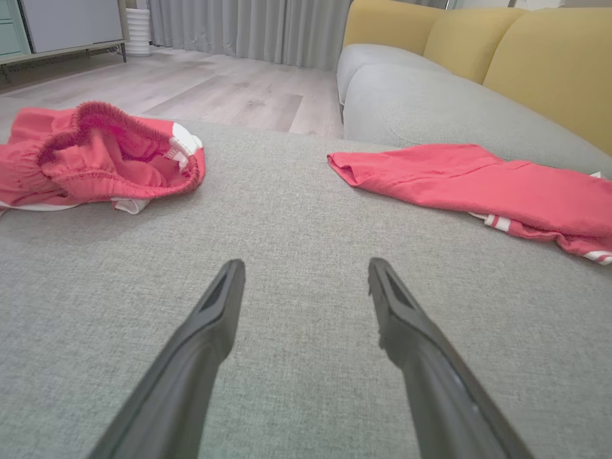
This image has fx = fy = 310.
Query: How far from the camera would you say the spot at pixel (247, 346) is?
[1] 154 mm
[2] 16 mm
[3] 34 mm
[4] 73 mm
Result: 1
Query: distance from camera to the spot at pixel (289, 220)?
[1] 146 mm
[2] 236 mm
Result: 2
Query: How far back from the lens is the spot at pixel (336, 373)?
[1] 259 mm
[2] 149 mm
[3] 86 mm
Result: 2
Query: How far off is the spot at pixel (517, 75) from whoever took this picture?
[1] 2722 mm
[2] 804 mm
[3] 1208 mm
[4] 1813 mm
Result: 3
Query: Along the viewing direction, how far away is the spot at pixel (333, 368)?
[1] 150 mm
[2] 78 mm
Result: 1
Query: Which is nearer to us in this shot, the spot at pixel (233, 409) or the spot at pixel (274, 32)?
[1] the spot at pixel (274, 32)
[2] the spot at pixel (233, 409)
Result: 2
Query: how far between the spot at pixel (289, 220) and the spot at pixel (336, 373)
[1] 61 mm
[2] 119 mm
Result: 2
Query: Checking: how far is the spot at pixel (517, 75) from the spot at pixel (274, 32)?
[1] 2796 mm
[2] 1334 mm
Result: 1
